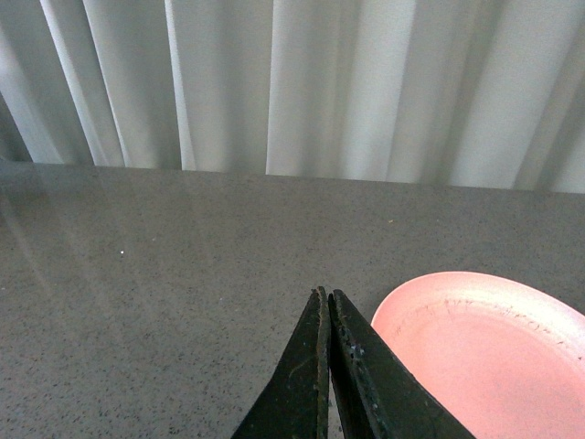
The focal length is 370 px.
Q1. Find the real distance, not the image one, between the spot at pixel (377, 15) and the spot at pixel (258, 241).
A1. 34 centimeters

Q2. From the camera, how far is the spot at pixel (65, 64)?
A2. 55 centimeters

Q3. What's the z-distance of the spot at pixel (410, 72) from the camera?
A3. 51 centimeters

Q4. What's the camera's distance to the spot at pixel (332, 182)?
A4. 62 centimeters

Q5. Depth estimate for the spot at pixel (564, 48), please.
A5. 47 centimeters

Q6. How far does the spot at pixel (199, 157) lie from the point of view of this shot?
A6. 64 centimeters

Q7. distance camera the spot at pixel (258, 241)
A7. 48 centimeters

